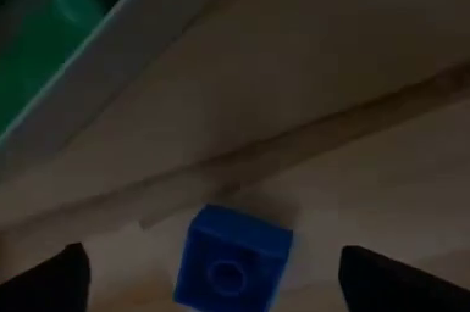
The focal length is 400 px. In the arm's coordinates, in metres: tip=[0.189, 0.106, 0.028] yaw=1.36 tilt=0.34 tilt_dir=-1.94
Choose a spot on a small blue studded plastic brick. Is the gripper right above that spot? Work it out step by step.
Small blue studded plastic brick: at (237, 248)
Where the gripper would land: (234, 242)
Gap right in the image ≈ 0.002 m
Gap up in the image ≈ -0.003 m
Image right, in the arm's axes = (cos(yaw), sin(yaw)) = (cos(1.36), sin(1.36)) = (0.209, 0.978)
Image up, in the arm's axes = (-sin(yaw), cos(yaw)) = (-0.978, 0.209)
Move = gap right · image right + gap up · image up = 0.002 · (0.209, 0.978) + (-0.003) · (-0.978, 0.209) = (0.003, 0.001) m
Target = tip + move = (0.189, 0.106) + (0.003, 0.001) = (0.192, 0.107) m
Distance to move = √(0.003² + 0.001²) = 0.003 m
Lined up (within 0.02 m)? 0.003 < 0.02, so yes
